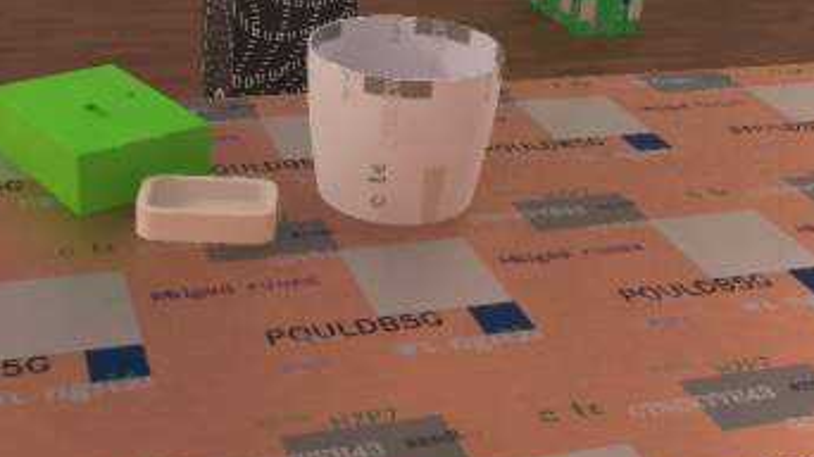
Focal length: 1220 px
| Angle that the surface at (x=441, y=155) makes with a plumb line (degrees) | 7 |
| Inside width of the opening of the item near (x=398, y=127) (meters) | 0.119 |
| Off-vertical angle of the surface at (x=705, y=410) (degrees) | 90 |
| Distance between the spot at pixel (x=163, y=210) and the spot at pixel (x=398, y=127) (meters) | 0.146 |
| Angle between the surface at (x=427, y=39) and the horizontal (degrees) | 88 |
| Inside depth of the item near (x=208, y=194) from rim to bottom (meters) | 0.013 |
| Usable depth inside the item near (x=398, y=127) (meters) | 0.091 |
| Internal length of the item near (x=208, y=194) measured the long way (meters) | 0.071 |
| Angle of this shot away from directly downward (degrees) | 63 |
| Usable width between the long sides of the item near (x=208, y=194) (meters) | 0.040 |
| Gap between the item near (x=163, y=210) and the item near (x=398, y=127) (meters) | 0.033 |
